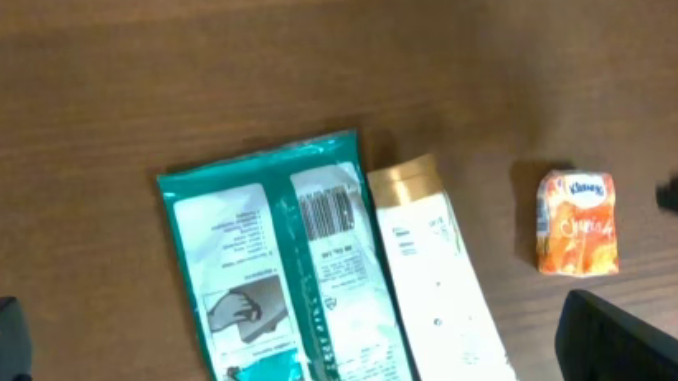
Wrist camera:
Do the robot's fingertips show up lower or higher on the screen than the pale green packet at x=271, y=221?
Lower
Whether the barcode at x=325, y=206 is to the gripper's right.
Yes
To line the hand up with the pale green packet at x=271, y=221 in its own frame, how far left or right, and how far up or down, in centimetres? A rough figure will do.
2 cm to the left; 14 cm down
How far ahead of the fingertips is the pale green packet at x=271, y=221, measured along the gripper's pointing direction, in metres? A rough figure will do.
~0.23 m
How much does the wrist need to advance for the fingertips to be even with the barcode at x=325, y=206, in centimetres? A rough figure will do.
~24 cm
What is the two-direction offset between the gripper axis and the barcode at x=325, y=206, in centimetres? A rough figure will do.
2 cm to the right; 14 cm down
